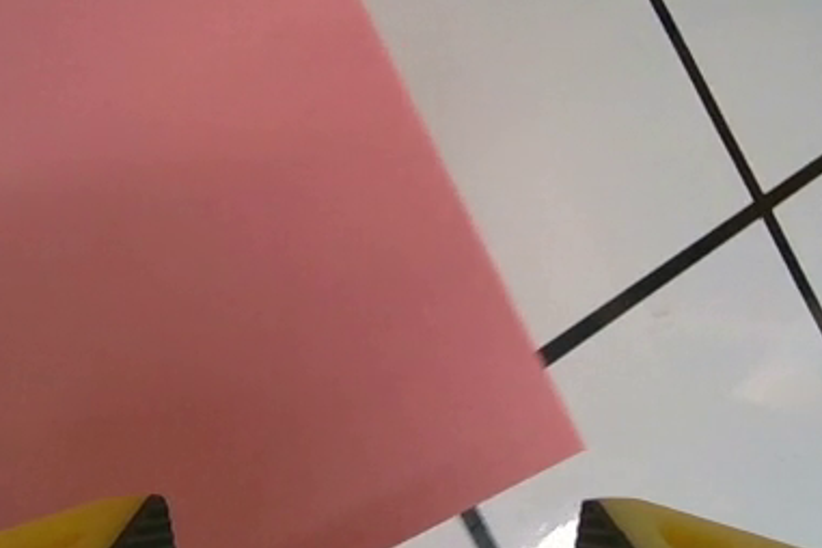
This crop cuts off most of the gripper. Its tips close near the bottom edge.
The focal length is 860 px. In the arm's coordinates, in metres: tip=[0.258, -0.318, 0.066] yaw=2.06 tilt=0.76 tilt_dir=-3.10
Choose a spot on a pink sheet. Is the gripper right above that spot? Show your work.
Pink sheet: pixel (33, 67)
Where the gripper would land: (246, 490)
Error right in the image ≈ -0.040 m
Error up in the image ≈ 0.070 m
Image right, in the arm's axes = (cos(yaw), sin(yaw)) = (cos(2.06), sin(2.06)) = (-0.470, 0.883)
Image up, in the arm's axes = (-sin(yaw), cos(yaw)) = (-0.883, -0.470)
Move = error right · image right + error up · image up = -0.040 · (-0.470, 0.883) + 0.070 · (-0.883, -0.470) = (-0.043, -0.068) m
Goal = tip + move = (0.258, -0.318) + (-0.043, -0.068) = (0.215, -0.386) m
Distance to move = √((-0.043)² + (-0.068)²) = 0.080 m
Lined up (within 0.02 m)? 0.080 ≥ 0.02, so no
